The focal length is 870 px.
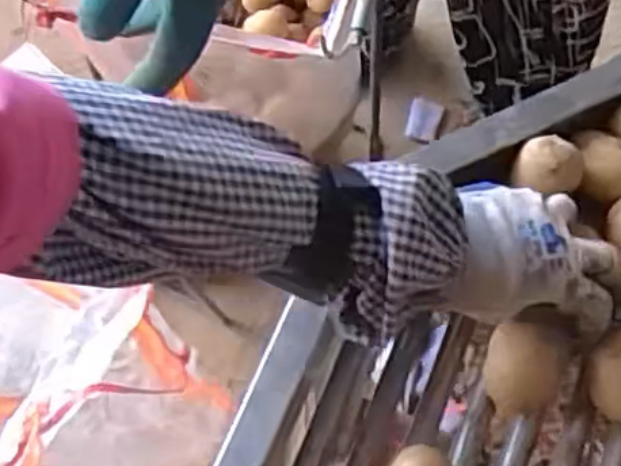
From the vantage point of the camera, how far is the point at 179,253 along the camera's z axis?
424mm

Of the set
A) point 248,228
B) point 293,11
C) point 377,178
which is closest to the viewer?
point 248,228

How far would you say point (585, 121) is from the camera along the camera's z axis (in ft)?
1.984

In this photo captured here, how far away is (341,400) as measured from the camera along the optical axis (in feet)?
1.859

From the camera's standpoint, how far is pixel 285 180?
43.2 centimetres

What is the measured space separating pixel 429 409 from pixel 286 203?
240mm

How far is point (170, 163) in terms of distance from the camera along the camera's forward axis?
384 mm

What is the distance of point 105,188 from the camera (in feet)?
1.244

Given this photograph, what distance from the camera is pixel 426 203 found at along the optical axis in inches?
18.15

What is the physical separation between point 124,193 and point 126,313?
31.3 cm

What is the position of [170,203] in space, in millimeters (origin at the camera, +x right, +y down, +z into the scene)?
(-62, -13, 393)

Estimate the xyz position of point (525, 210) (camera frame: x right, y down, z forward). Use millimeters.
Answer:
(131, -14, 527)

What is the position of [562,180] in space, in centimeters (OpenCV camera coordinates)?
(16.8, -3.5, 57.4)

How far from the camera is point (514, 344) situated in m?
0.556

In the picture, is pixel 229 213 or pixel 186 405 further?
pixel 186 405

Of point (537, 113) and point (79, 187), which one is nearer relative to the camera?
point (79, 187)

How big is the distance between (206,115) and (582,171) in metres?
0.275

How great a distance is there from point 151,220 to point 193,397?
750 millimetres

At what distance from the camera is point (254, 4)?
1.101m

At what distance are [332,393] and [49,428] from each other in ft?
0.743

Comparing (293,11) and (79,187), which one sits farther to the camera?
(293,11)

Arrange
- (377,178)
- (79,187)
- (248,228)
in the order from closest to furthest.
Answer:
(79,187) → (248,228) → (377,178)

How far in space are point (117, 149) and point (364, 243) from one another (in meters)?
0.141
